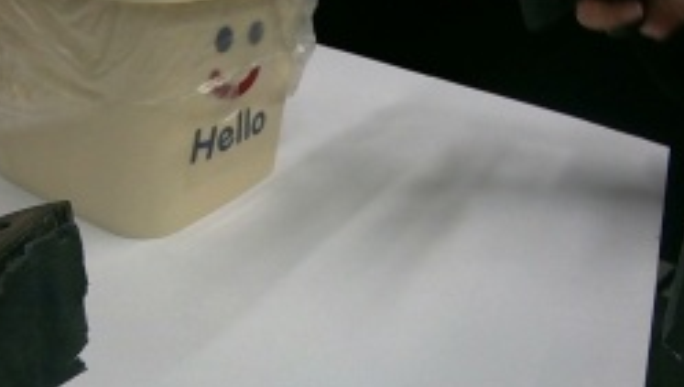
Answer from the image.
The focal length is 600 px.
> camera to the spot at [72, 61] distance pls
A rough figure will do. Spell it out.
twenty-nine centimetres
> At what distance from the camera does the spot at [92, 122] appear? A rough figure will do. Spell it out.
thirty centimetres
> what depth is the spot at [218, 215] at
A rough figure will do. Spell it out.
thirty-six centimetres
> The spot at [402, 295] is how far from the camera? A rough figure will do. Spell it out.
thirty-two centimetres
